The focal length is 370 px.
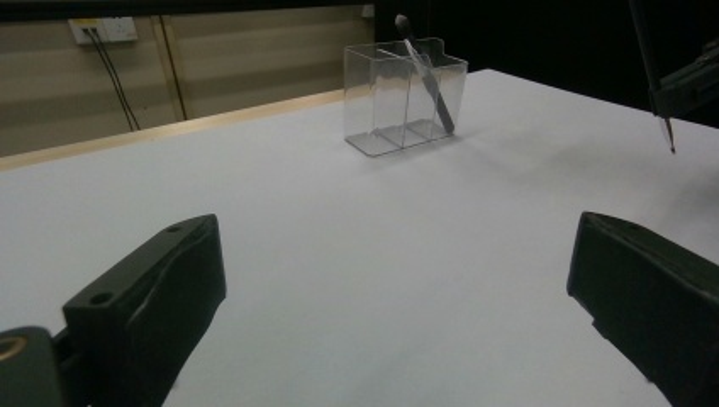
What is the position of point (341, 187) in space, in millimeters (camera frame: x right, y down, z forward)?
(-17, -15, 339)

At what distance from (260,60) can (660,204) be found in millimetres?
1512

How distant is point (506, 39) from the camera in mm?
1160

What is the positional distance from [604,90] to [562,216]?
0.849 m

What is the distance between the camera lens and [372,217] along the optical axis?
303 millimetres

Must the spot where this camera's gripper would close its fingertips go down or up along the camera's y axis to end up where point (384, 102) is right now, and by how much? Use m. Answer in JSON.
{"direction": "up", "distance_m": 0.107}

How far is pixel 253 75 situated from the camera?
1.548 metres

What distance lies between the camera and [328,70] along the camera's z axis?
176.0 cm

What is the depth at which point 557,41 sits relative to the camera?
102.7cm

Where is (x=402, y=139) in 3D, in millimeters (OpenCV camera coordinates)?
(46, -69, 400)

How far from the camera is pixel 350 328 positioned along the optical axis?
21.3cm

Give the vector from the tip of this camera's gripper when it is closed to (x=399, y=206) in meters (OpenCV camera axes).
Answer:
(0.024, -0.006, 0.204)

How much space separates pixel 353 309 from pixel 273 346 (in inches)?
2.01

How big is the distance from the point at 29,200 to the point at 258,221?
0.647 feet

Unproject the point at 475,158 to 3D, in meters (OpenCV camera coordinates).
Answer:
(0.125, -0.049, 0.397)

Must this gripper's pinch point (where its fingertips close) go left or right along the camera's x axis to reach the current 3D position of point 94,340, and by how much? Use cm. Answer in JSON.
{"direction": "left", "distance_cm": 5.1}

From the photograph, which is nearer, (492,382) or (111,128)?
(492,382)

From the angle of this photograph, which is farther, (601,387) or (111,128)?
(111,128)

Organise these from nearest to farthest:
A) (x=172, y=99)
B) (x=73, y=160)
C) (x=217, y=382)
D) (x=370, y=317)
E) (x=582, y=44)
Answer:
(x=217, y=382)
(x=370, y=317)
(x=73, y=160)
(x=582, y=44)
(x=172, y=99)

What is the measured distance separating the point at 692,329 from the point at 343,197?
27.4cm

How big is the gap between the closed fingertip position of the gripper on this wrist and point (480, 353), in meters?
0.129

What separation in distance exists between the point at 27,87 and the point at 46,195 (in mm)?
1125

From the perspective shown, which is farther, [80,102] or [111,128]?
[111,128]

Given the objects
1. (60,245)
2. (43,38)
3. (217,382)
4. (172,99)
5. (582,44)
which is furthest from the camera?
(172,99)

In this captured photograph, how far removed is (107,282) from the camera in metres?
0.062

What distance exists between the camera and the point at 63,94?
116.0cm

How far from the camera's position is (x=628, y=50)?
887 mm
